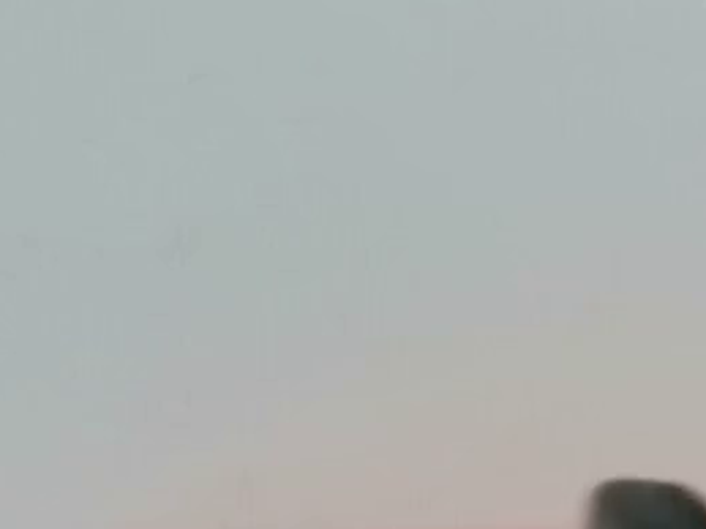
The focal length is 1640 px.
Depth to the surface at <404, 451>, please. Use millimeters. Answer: 405 millimeters.
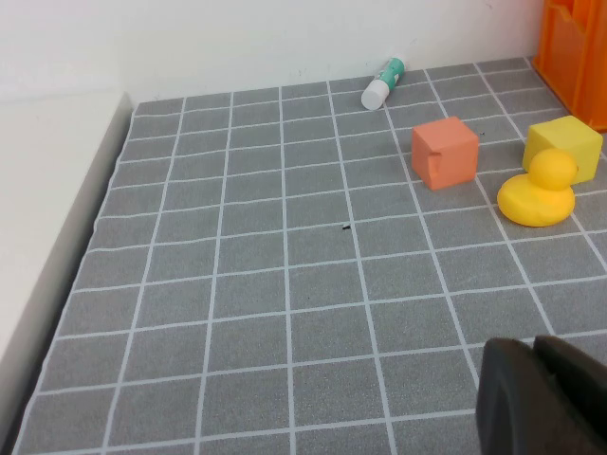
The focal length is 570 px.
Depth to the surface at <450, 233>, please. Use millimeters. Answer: 381 millimeters.
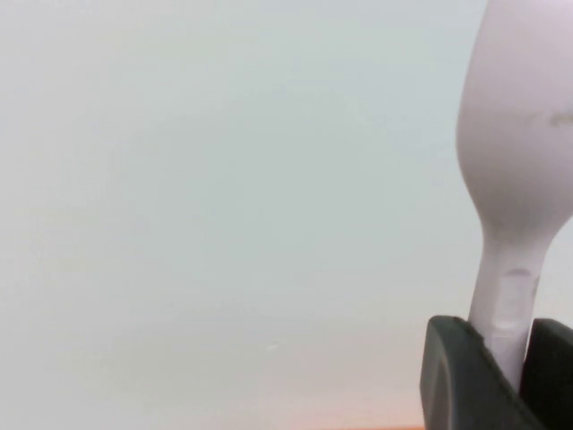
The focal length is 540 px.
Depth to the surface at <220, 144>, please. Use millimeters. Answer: 293 millimeters.
